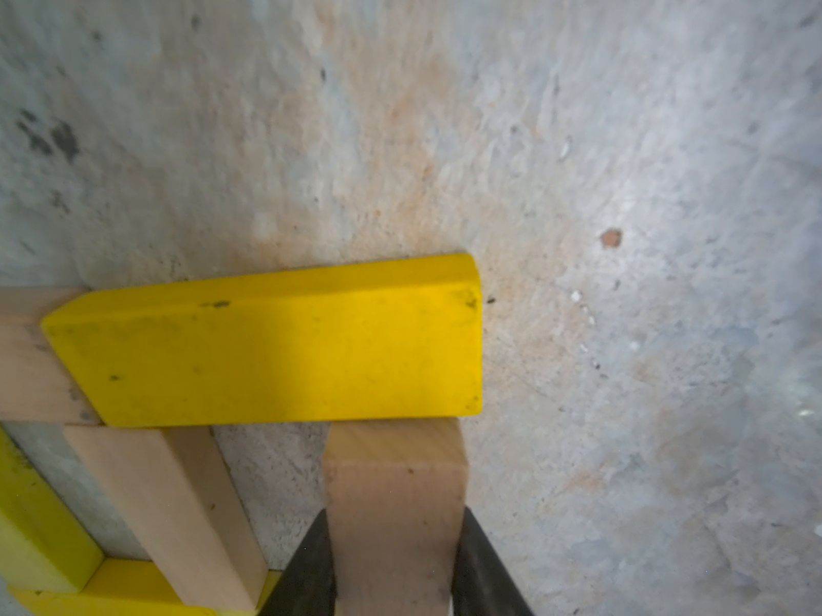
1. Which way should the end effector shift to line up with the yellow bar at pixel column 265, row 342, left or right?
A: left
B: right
A
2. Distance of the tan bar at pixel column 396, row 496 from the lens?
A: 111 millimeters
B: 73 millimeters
B
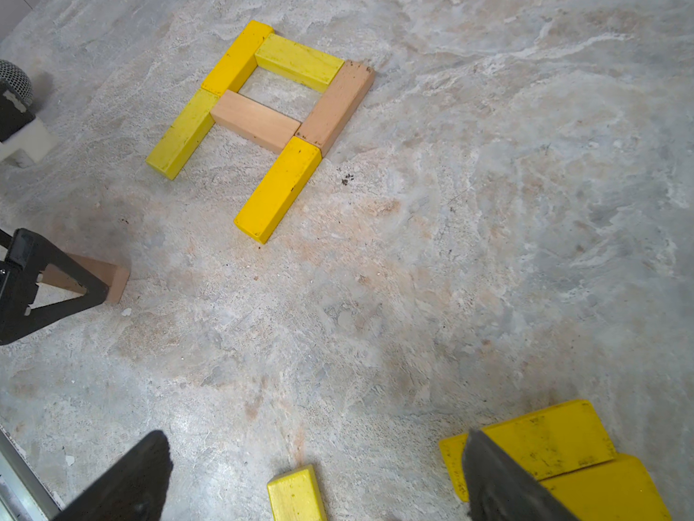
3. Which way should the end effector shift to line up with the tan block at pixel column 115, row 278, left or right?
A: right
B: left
B
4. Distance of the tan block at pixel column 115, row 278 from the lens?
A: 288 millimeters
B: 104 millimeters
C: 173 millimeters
A
